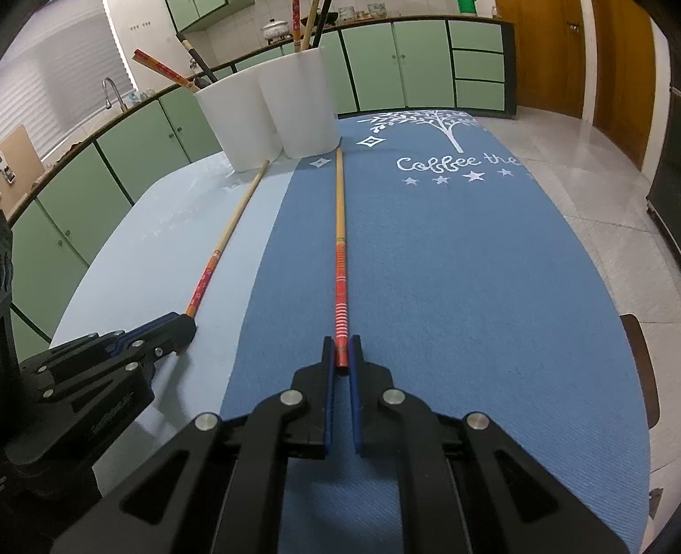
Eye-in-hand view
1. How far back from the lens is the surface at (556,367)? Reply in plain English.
Around 9.2 centimeters.
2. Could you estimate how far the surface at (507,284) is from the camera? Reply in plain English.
12.9 centimeters.
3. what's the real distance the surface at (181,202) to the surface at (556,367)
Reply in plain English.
Best guess: 40.3 centimeters.
